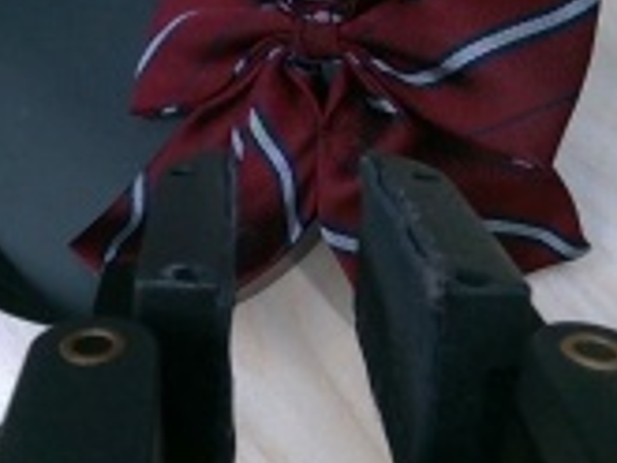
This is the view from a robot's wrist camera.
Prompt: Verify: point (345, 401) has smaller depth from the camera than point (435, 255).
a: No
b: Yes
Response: a

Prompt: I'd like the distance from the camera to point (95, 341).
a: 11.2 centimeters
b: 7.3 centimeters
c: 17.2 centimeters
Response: b

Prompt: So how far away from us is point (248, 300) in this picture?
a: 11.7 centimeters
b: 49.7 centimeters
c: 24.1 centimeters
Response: c

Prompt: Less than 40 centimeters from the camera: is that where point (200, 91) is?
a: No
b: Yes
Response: b

